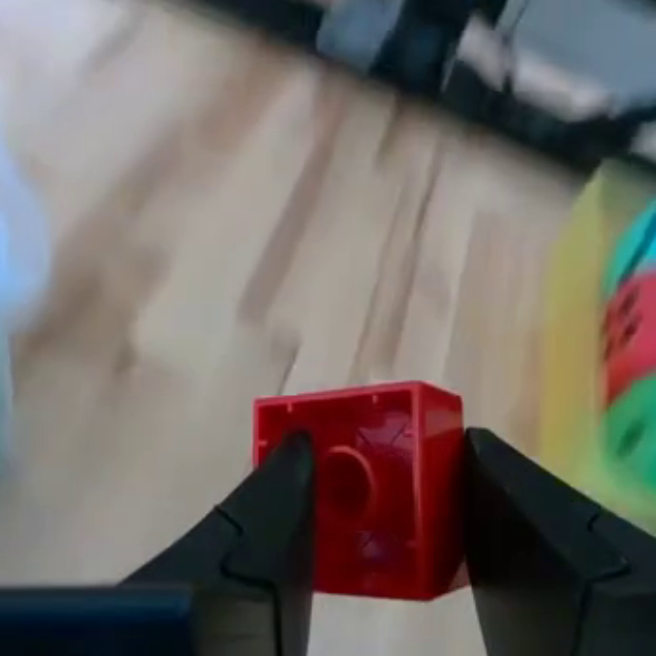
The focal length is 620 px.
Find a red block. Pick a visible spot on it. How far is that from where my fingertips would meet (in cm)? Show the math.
Where the fingertips would meet: pixel (389, 456), depth ≈ 11.0 cm
Red block: pixel (385, 428), depth ≈ 9.4 cm
Forward = object depth - fingertip depth = 9.4 - 11.0 = -1.6 cm
Right of the fingertips ≈ -0.2 cm
Down from the fingertips ≈ -0.7 cm
Distance = √(forward² + right² + down²) = √((-1.6)² + (-0.2)² + (-0.7)²) = 1.8 cm
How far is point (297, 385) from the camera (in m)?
0.343
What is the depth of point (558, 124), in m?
0.524
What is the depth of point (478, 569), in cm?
8.9
